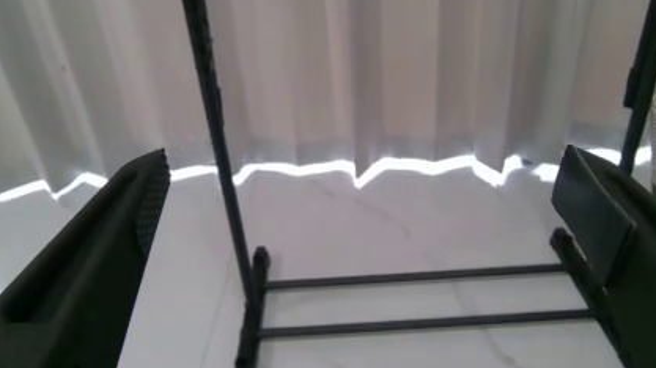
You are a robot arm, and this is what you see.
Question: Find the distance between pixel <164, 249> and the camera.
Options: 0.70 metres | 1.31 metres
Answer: 1.31 metres

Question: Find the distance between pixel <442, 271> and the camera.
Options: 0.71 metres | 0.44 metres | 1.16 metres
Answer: 1.16 metres

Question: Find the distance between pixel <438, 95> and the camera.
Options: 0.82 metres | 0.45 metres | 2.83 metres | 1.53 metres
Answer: 1.53 metres

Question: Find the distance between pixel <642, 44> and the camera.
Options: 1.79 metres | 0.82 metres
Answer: 0.82 metres

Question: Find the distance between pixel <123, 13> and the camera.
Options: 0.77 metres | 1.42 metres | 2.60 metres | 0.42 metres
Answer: 1.42 metres

